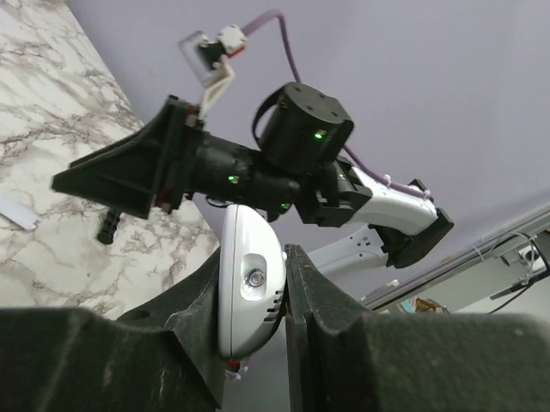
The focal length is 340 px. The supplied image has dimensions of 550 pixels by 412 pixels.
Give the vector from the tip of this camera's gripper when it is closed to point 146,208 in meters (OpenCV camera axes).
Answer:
(-0.105, -0.020, 0.137)

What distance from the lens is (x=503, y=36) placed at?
0.685m

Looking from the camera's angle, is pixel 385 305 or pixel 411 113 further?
pixel 385 305

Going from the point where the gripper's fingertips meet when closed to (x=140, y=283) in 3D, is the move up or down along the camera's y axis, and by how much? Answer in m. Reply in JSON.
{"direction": "down", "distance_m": 0.092}

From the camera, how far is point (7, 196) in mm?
380

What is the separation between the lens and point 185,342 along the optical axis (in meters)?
0.064

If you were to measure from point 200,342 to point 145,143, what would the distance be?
0.225 metres

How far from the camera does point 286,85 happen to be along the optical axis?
0.281 meters

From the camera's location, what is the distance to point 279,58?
0.771 metres

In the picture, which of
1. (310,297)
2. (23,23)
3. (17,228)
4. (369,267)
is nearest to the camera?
(310,297)

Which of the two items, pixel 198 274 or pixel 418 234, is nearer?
pixel 198 274

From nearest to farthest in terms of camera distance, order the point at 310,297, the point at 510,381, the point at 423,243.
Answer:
1. the point at 510,381
2. the point at 310,297
3. the point at 423,243

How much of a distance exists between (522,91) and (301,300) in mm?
851

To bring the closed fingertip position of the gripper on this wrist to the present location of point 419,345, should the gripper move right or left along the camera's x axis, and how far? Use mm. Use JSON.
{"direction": "right", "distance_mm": 20}

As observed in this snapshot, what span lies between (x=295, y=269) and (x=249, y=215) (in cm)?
2.6

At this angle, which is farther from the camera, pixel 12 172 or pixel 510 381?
pixel 12 172

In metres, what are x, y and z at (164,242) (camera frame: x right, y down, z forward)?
(-0.209, 0.060, 0.621)

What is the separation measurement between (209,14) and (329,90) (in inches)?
13.18

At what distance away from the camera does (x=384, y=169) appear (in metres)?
0.785

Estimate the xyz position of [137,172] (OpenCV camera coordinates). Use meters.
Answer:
(-0.115, -0.031, 0.276)

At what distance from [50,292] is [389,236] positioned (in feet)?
1.494

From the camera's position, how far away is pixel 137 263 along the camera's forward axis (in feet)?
1.715

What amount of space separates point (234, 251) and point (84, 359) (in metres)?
0.057

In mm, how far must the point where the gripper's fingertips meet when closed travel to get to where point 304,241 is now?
719

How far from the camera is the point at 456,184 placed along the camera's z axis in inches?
30.30

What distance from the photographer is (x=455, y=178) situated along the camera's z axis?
76.7 centimetres

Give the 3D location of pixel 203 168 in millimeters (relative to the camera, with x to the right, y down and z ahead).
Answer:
(-64, -36, 292)
